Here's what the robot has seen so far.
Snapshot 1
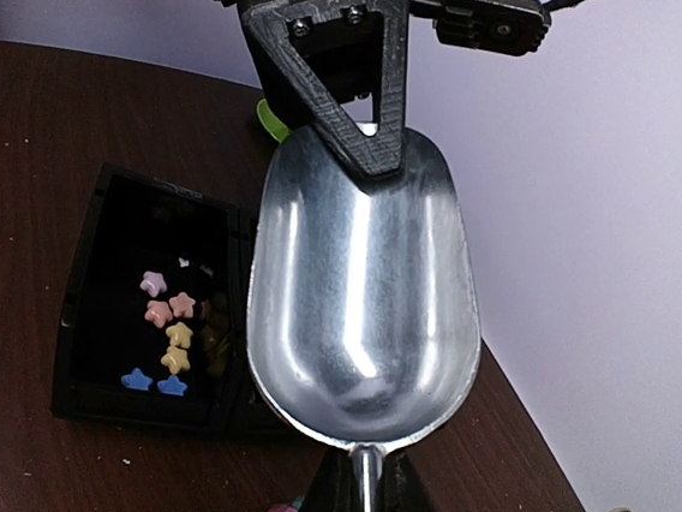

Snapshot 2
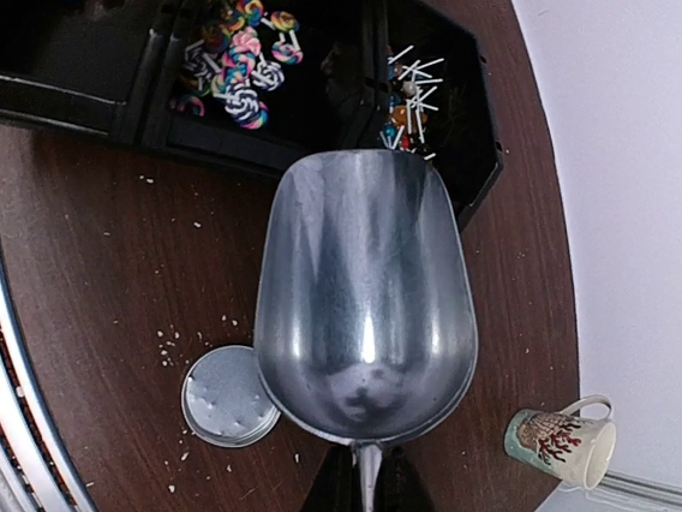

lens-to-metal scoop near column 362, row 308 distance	9.6 cm.
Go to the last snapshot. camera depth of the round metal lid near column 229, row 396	31.2 cm.
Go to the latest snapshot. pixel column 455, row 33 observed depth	31.4 cm.
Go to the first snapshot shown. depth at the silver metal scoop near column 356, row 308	11.5 cm.
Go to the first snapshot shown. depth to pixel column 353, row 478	7.6 cm.
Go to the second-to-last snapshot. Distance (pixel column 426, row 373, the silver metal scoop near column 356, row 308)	2.7 cm.
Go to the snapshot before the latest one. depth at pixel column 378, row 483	7.4 cm.
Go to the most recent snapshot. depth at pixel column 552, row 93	56.8 cm.
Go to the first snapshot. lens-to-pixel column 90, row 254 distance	22.2 cm.
